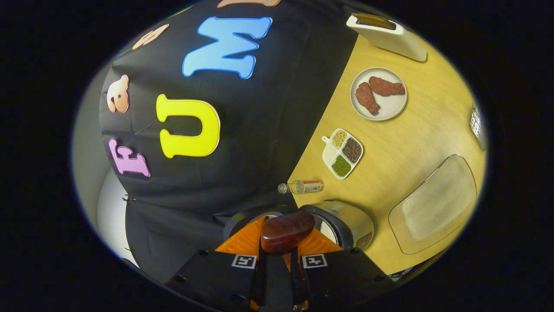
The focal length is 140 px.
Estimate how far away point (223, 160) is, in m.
0.672
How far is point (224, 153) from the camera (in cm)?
65.1
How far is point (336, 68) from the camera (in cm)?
45.2
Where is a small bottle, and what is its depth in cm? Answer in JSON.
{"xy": [301, 186], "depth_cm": 51.0}
